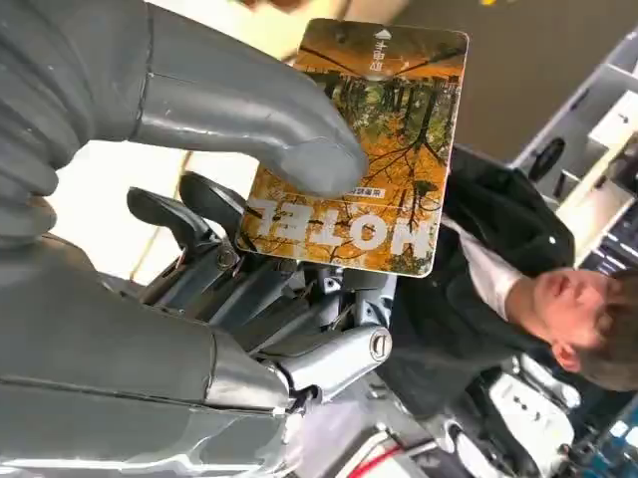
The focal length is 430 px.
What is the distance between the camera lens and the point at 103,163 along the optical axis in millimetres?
364

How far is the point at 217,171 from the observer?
0.458 meters

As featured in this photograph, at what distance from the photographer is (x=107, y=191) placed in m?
0.383

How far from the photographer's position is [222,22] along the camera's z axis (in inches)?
14.12

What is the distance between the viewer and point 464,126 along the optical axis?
0.329 meters

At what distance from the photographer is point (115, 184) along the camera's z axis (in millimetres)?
384
